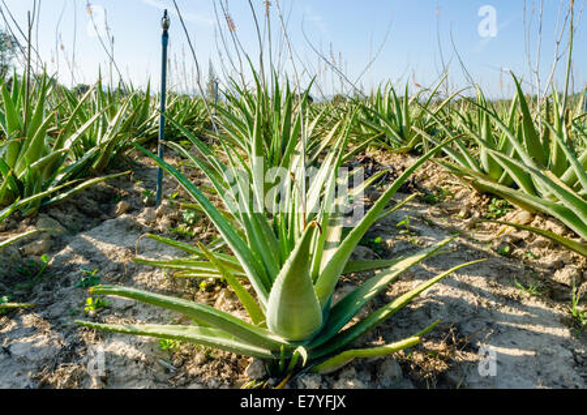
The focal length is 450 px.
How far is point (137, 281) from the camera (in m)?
2.088
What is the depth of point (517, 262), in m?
2.119
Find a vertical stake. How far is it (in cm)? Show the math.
Pixel: (162, 108)
Opposite edges: (157, 205), (165, 12)
Size in the image = sqrt((165 - 157)**2 + (205 - 12)**2) = 193 px
Actual size ~ 98.0 cm
Distance from the camera = focal length * actual size / size in the image = 450 * 98.0 / 193 = 228.5 cm
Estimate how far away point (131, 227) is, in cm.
253.4
